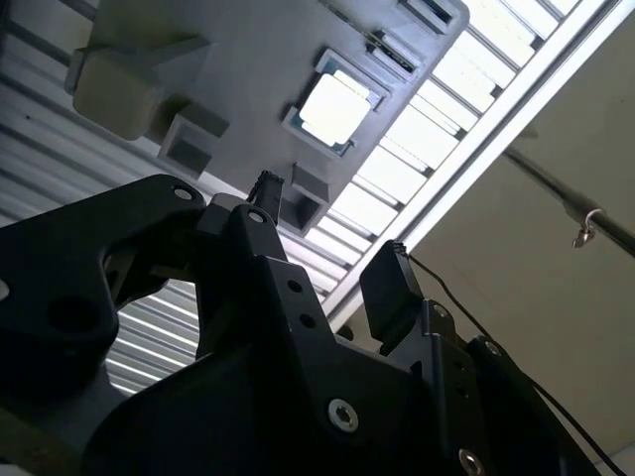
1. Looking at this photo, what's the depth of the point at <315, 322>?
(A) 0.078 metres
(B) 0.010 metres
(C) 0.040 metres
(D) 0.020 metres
(A)
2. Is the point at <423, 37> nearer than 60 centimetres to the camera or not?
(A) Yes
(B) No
(A)
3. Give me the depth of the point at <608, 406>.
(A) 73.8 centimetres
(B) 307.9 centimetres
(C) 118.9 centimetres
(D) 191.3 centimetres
(D)
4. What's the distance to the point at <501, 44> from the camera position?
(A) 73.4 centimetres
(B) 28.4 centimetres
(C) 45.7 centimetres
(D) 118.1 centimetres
(B)
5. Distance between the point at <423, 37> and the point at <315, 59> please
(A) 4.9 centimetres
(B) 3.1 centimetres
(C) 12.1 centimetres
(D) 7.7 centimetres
(D)
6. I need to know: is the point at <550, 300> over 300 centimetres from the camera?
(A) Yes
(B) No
(B)
